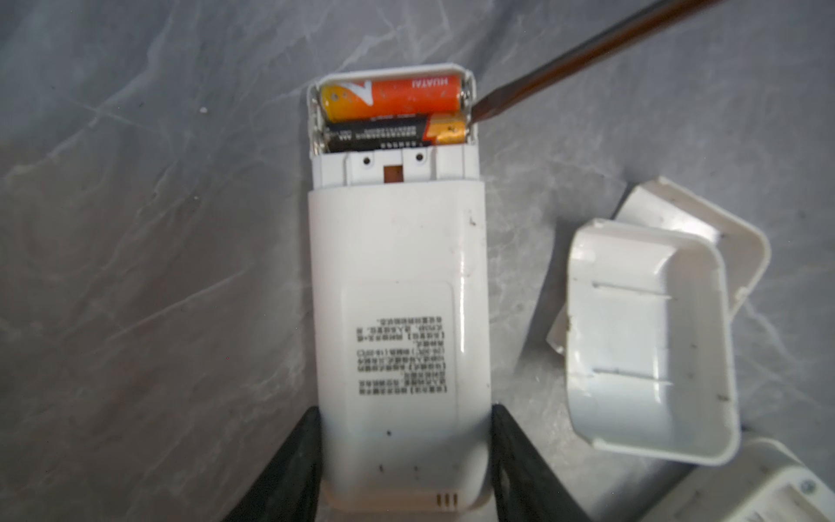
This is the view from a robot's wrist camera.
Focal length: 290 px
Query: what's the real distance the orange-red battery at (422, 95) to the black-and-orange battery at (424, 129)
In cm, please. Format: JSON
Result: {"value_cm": 1.0}
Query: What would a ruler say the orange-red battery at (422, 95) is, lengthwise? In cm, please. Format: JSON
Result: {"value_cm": 4.3}
